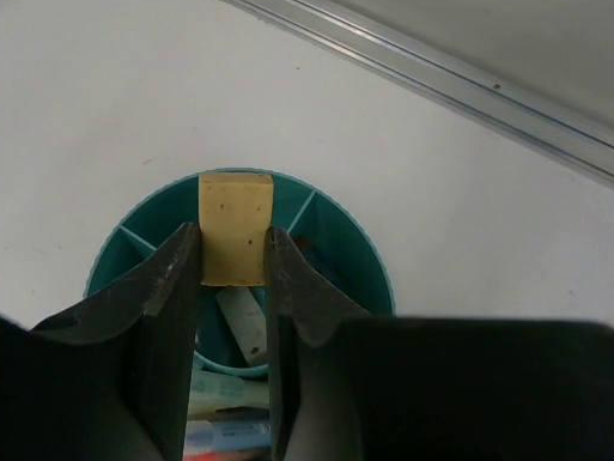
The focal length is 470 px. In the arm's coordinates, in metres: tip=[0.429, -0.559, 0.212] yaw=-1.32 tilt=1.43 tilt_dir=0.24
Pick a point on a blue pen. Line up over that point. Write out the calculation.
Blue pen: at (207, 437)
Where the gripper would land: (232, 235)
Gap right in the image ≈ -0.006 m
Gap up in the image ≈ -0.054 m
Image right, in the arm's axes = (cos(yaw), sin(yaw)) = (cos(-1.32), sin(-1.32)) = (0.248, -0.969)
Image up, in the arm's axes = (-sin(yaw), cos(yaw)) = (0.969, 0.248)
Move = gap right × image right + gap up × image up = -0.006 × (0.248, -0.969) + (-0.054) × (0.969, 0.248) = (-0.054, -0.008) m
Goal = tip + move = (0.429, -0.559) + (-0.054, -0.008) = (0.375, -0.567) m
Length of the move = √((-0.054)² + (-0.008)²) = 0.055 m
Lined up before moving (within 0.02 m)? 0.055 ≥ 0.02, so no
